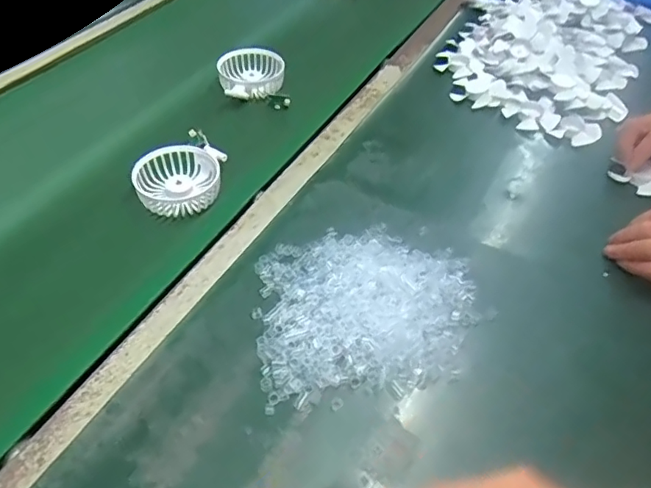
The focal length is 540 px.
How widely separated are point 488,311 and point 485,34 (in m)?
0.519

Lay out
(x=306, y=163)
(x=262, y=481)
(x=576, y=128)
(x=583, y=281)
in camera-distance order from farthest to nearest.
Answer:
(x=576, y=128) > (x=306, y=163) > (x=583, y=281) > (x=262, y=481)

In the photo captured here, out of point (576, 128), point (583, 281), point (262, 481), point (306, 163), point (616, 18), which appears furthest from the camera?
point (616, 18)

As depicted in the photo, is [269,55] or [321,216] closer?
[321,216]

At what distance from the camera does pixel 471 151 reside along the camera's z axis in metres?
0.651

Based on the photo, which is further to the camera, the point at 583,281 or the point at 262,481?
the point at 583,281

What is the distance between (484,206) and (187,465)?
0.395 meters

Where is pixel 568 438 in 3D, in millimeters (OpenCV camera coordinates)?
(190, 152, 420)

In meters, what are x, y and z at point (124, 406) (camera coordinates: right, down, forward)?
(-0.150, 0.122, 0.402)

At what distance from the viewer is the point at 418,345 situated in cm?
44.1

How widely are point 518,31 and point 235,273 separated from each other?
0.578 metres

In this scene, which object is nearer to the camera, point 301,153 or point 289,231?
point 289,231

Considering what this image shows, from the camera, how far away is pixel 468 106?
71.7cm

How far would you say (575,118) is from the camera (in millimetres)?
699

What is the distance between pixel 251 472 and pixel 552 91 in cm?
61.0

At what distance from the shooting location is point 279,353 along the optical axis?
43.4 centimetres

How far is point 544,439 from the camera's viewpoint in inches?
16.52

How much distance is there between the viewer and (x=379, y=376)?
0.427 metres

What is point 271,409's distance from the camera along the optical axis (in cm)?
40.8

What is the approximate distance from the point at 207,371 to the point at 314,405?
90 mm

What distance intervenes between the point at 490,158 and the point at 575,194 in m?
0.105

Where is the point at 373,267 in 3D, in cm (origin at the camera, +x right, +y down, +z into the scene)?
(4.4, 2.2, 48.9)

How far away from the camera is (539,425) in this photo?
42.7cm
